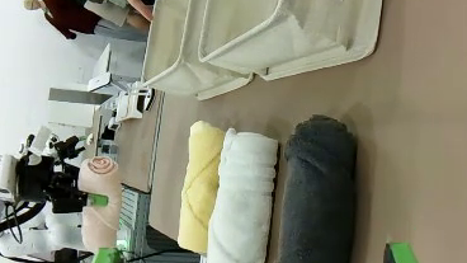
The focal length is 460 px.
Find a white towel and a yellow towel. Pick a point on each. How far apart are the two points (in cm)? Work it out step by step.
White towel: pixel (243, 210), depth ≈ 62.4 cm
Yellow towel: pixel (206, 137), depth ≈ 78.6 cm
Gap across the image ≈ 12.1 cm
Depth gap = 78.6 - 62.4 = 16.2 cm
Straight-line distance = sqrt(gap across the image^2 + depth gap^2) = sqrt(12.1^2 + 16.2^2) = 20.2 cm
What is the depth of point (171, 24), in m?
0.985
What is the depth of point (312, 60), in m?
0.585
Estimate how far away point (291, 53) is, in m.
0.560
